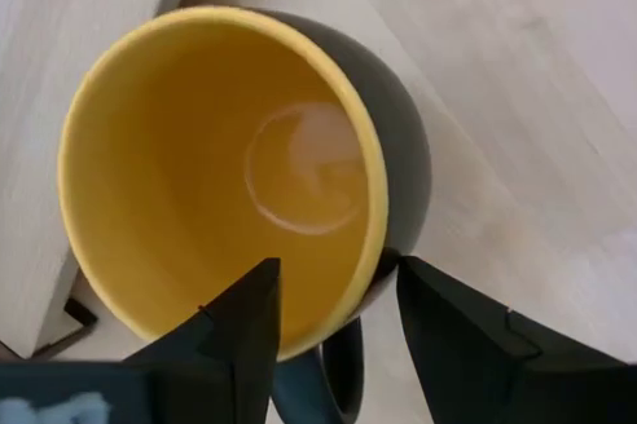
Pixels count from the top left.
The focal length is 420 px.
The handle located at (317, 379) is located 3.3 cm from the end effector's fingertips.
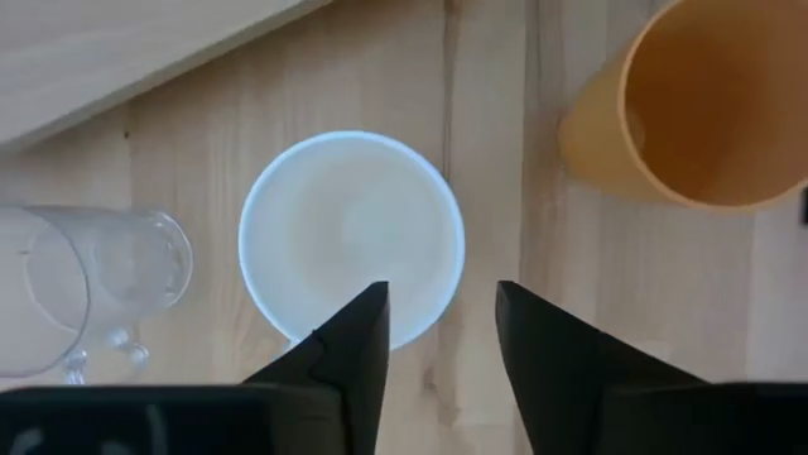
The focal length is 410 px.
The cup located at (683, 134) is located 17.6 cm from the end effector's fingertips.
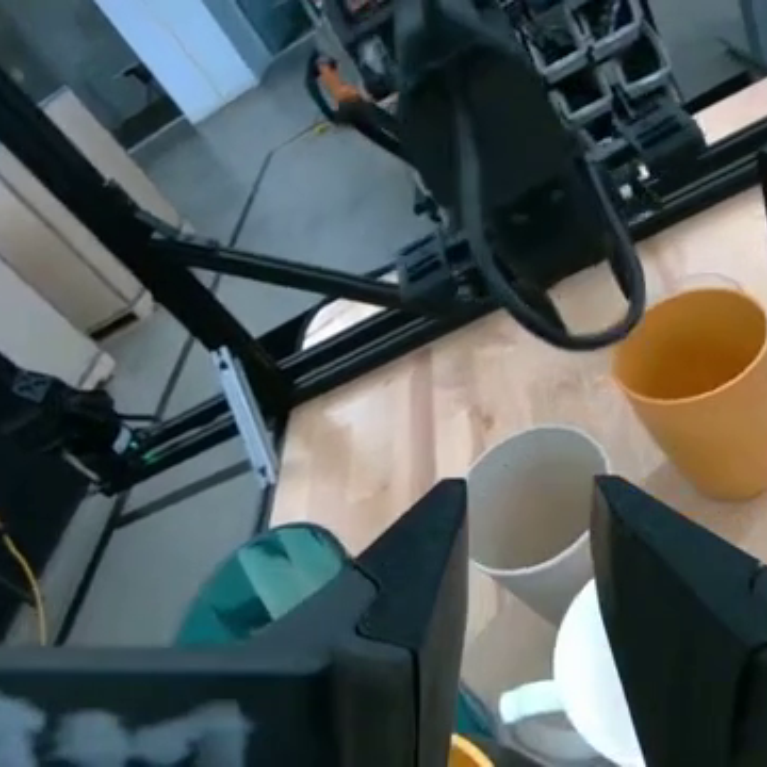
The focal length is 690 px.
The white mug located at (531, 478) is located 24.0 cm from the end effector's fingertips.
